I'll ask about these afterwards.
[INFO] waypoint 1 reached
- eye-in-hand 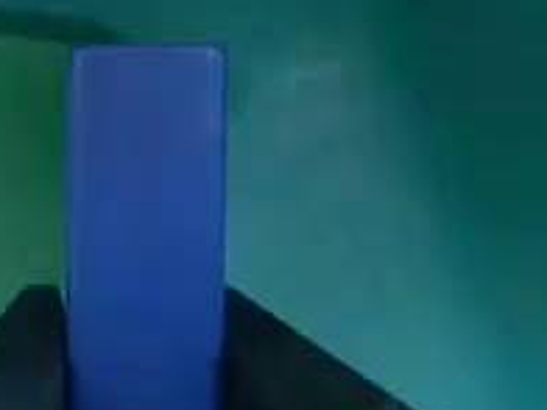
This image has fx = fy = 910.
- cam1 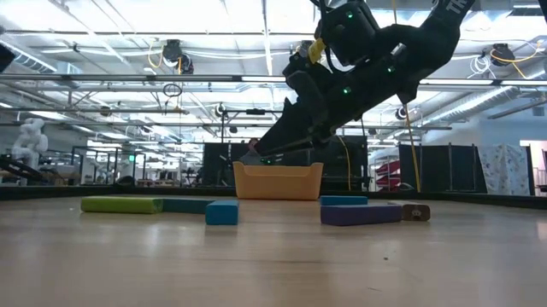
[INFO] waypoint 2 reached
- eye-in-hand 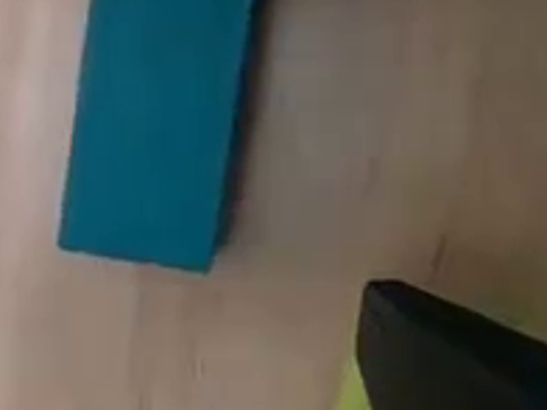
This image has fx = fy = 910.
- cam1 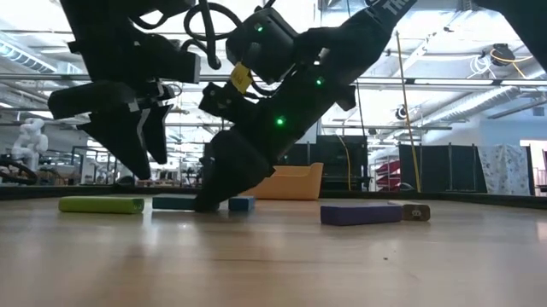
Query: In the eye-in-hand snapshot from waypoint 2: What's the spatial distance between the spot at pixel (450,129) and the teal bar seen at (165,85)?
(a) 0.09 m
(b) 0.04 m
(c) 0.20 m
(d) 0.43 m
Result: (b) 0.04 m
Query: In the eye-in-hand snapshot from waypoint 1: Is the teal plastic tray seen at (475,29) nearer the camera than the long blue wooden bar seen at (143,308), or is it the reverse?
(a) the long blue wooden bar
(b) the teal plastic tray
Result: (a) the long blue wooden bar
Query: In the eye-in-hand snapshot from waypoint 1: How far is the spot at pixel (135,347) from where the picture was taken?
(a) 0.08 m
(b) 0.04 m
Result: (a) 0.08 m
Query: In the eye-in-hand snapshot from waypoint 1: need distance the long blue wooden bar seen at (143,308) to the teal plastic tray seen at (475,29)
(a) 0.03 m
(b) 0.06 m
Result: (b) 0.06 m
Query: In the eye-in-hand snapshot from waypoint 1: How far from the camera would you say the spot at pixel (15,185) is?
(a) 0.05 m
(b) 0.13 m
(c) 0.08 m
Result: (b) 0.13 m
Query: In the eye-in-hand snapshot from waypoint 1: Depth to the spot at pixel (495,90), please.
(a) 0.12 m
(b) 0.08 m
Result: (a) 0.12 m
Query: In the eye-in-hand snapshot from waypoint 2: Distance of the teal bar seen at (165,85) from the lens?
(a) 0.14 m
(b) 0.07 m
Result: (a) 0.14 m
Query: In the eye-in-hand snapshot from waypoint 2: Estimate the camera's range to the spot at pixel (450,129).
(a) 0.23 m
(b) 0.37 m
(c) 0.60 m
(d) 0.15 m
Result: (d) 0.15 m
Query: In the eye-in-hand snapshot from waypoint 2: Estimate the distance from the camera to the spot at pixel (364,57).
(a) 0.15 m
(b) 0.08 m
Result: (a) 0.15 m
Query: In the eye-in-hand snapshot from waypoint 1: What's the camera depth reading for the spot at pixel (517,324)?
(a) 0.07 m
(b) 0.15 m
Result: (b) 0.15 m
